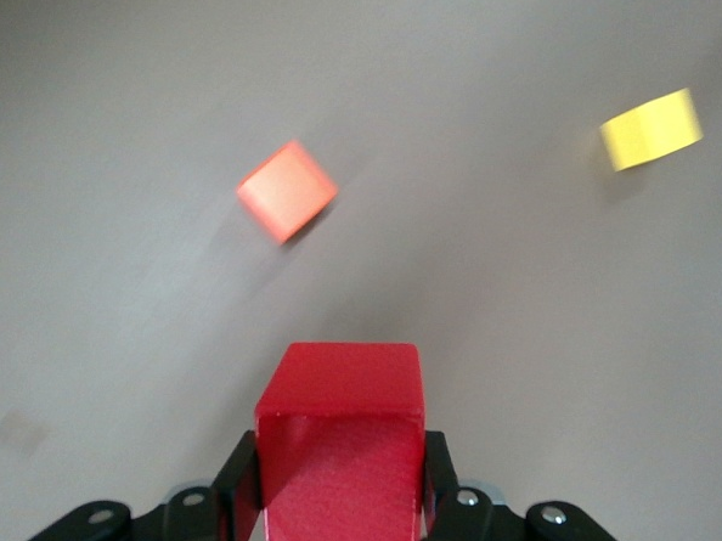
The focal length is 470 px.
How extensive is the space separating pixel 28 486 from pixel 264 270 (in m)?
0.22

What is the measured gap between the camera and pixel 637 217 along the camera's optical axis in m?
0.46

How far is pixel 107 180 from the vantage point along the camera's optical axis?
0.35 m

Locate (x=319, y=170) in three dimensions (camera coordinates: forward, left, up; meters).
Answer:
(0.390, 0.034, 0.082)

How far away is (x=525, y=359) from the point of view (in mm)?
425

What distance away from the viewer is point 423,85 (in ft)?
1.37

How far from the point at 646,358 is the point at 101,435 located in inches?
19.15

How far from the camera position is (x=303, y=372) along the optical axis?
6.03 inches

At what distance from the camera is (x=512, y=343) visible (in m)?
0.42

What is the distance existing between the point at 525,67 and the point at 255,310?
334mm

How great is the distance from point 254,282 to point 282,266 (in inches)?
0.99

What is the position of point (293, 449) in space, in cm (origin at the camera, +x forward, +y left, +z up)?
(13.3, 1.9, -5.1)

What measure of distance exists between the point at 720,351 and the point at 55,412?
0.61 meters

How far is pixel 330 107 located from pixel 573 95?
24.1 cm

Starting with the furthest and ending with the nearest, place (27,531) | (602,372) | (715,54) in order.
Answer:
(715,54) → (602,372) → (27,531)

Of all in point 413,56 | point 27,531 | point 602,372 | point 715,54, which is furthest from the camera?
point 715,54

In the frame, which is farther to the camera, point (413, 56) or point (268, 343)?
point (413, 56)

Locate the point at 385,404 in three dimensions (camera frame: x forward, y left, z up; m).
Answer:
(0.133, -0.007, -0.038)

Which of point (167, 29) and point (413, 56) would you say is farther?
point (413, 56)

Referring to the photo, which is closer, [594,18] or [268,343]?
[268,343]

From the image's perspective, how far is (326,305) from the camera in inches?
15.19

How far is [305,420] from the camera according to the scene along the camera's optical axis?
132 millimetres

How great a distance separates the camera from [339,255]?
1.282ft
